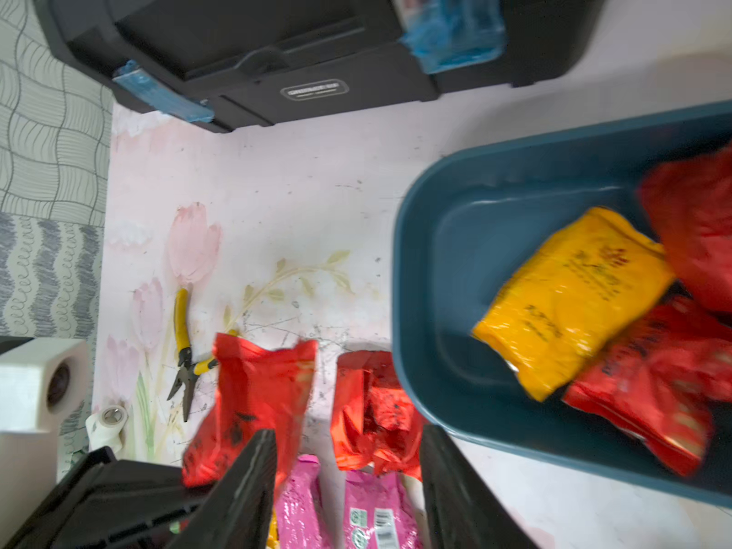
Checking: how far is the spot at pixel <367, 208> from my camera right now, in mm? Roughly is fine. -> 294 mm.
Which is further into the scene, the spot at pixel <433, 34> or the spot at pixel <263, 235>? -> The spot at pixel <263, 235>.
Report the depth value at the spot at pixel <546, 32>. I need it in mm. Roughly is fine. -> 178 mm.
Could you estimate how far the spot at pixel <96, 188> is from the camera, in mm? Roughly is fine. -> 531 mm.
